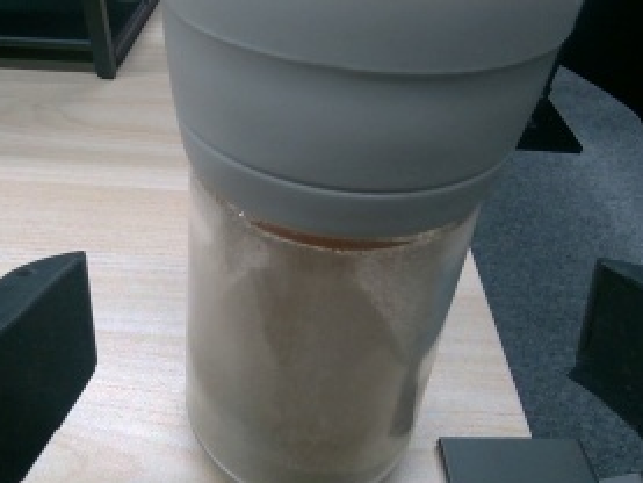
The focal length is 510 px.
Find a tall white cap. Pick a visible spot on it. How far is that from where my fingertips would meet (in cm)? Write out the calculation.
Where the fingertips would meet: pixel (326, 266), depth ≈ 11.2 cm
Tall white cap: pixel (360, 66), depth ≈ 5.0 cm
Forward = object depth - fingertip depth = 5.0 - 11.2 = -6.2 cm
Right of the fingertips ≈ -0.1 cm
Down from the fingertips ≈ -2.3 cm
Straight-line distance = sqrt(forward^2 + right^2 + down^2) = sqrt((-6.2)^2 + (-0.1)^2 + (-2.3)^2) = 6.6 cm
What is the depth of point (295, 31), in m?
0.049
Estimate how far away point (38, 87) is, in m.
0.278
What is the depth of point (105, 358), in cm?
16.1
